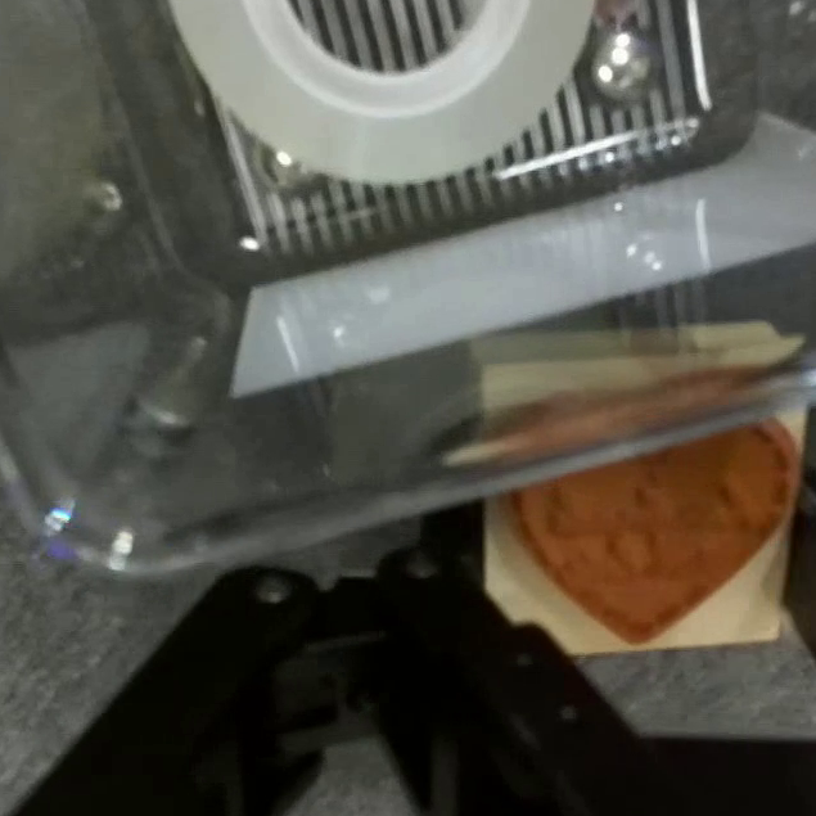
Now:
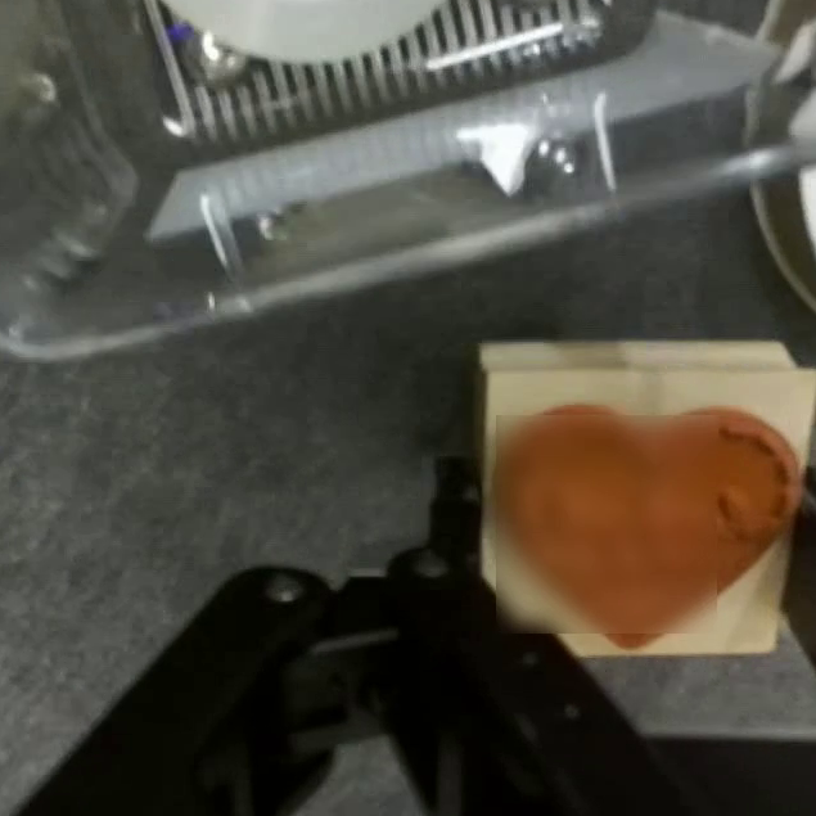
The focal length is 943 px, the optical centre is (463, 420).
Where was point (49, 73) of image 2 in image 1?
[115, 182]
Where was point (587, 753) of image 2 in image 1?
on the gripper
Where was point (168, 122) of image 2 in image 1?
[242, 238]
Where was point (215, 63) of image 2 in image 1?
[287, 169]
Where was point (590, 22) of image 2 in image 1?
[686, 121]
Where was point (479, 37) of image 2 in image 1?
[567, 141]
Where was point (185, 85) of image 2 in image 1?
[258, 196]
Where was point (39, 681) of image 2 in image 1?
hidden
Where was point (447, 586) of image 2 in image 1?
on the gripper
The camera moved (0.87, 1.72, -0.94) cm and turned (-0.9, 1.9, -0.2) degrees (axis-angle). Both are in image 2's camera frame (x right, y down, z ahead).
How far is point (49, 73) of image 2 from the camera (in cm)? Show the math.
Match in image 1: (115, 182)
Lens distortion: small
Without the rotation = (115, 182) rotated by (0.9, -1.9, 0.2) degrees = (78, 162)
Disparity in y = 162 - 73 = 89 px
Pixels from centre = 162 - 420 = -258 px
Depth = (focal length * move down - pixels from centre * move ahead) / disparity = (943 * 1.72 - (-258) * (-0.94)) / 89 = (1621.96 - 242.52) / 89 = 1379.44 / 89 = 15.5 cm
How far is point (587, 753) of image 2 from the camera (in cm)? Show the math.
Match in image 1: it moves with the camera, so can't triangulate
Depth: about 8.4 cm
